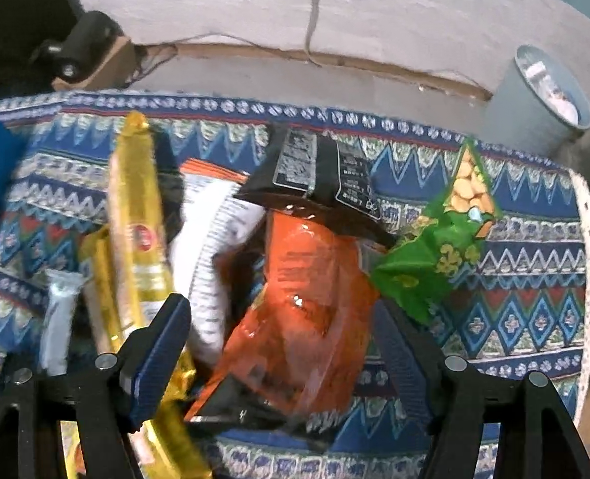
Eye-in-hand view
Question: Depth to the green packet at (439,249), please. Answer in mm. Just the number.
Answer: 182

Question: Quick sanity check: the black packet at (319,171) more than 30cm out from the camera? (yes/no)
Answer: no

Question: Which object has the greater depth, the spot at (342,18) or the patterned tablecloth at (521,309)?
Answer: spot at (342,18)

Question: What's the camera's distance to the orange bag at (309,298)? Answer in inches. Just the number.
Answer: 7

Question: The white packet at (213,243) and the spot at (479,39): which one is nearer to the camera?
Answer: white packet at (213,243)

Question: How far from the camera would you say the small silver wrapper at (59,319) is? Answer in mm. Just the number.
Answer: 187

